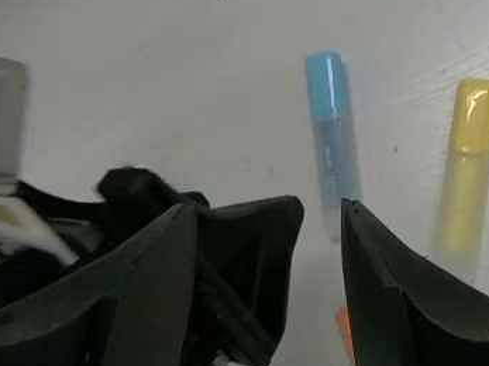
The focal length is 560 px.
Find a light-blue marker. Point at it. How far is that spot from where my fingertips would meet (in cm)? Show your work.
Where the fingertips would meet: pixel (267, 214), depth ~ 14.9 cm
Light-blue marker: pixel (327, 80), depth ~ 35.3 cm
Ahead = object depth - fingertip depth = 35.3 - 14.9 = 20.4 cm
Right of the fingertips ~ 3.1 cm
Down from the fingertips ~ -5.8 cm
Straight-line distance = sqrt(ahead**2 + right**2 + down**2) = sqrt(20.4**2 + 3.1**2 + (-5.8)**2) = 21.4 cm
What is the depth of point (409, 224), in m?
0.33
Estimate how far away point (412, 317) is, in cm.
7.4
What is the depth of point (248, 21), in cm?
40.7
